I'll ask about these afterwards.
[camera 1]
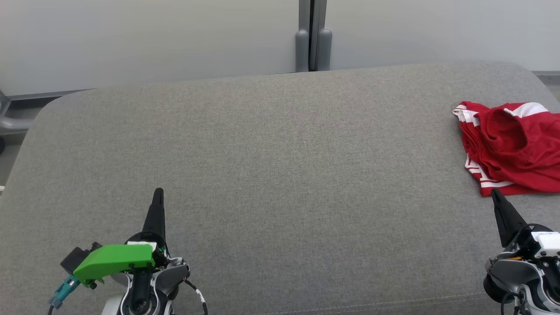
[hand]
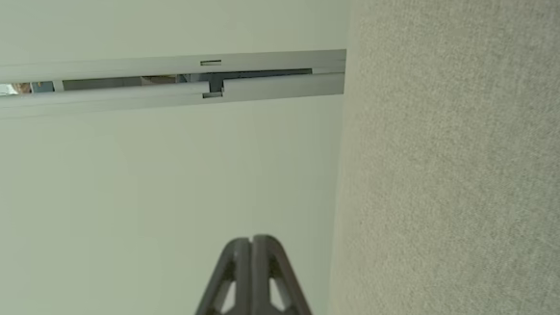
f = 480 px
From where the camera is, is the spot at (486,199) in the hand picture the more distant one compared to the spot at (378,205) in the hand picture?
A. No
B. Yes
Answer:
A. No
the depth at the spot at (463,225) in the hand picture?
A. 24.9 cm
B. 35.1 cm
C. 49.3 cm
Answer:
A. 24.9 cm
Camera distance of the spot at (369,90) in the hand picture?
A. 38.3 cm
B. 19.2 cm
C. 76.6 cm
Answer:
A. 38.3 cm
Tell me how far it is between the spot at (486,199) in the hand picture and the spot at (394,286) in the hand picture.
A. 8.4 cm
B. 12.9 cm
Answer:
B. 12.9 cm
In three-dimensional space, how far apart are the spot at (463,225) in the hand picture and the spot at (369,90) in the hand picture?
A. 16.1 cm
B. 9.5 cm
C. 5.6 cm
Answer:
A. 16.1 cm
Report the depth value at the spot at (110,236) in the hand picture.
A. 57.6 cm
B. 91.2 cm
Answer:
B. 91.2 cm
